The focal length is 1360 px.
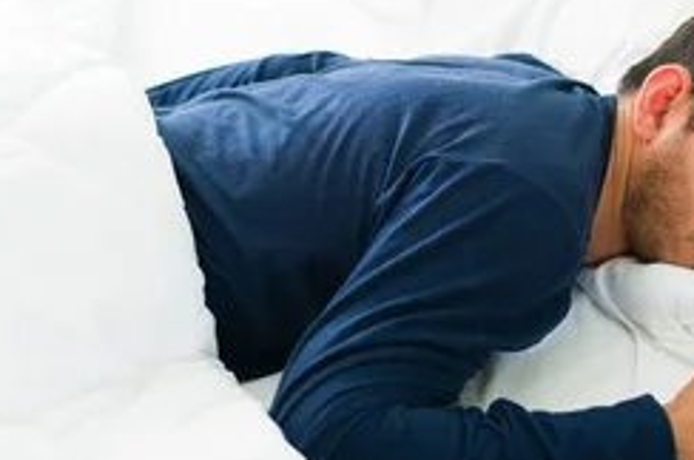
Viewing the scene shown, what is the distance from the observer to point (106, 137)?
1140 millimetres

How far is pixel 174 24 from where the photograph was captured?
5.75ft

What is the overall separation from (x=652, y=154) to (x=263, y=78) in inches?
17.8

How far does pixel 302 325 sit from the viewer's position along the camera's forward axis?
1188 mm

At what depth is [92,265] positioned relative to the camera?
1.08 m

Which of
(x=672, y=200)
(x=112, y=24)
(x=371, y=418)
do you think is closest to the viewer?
(x=371, y=418)

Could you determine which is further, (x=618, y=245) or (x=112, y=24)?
(x=112, y=24)

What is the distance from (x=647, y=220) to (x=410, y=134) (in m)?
0.23

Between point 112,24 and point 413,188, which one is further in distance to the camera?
point 112,24

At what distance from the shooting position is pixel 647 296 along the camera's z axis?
3.74ft

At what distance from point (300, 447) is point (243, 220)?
26cm

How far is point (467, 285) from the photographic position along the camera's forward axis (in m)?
1.00

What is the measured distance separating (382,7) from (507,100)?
593 millimetres

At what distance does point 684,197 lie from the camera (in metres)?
1.14

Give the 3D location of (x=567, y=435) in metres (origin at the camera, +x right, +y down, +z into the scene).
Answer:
(0.16, 0.15, 0.98)

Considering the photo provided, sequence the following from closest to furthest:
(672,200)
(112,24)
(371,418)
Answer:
(371,418) → (672,200) → (112,24)

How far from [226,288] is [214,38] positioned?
0.60m

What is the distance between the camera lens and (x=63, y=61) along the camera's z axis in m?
1.22

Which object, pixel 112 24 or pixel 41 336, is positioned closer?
pixel 41 336

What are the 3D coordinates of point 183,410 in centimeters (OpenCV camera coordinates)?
(-12, 14, 104)

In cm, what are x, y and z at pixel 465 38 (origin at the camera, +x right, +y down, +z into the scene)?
(14, -22, 154)

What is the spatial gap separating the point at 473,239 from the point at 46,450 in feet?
1.15

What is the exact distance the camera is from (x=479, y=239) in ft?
3.36
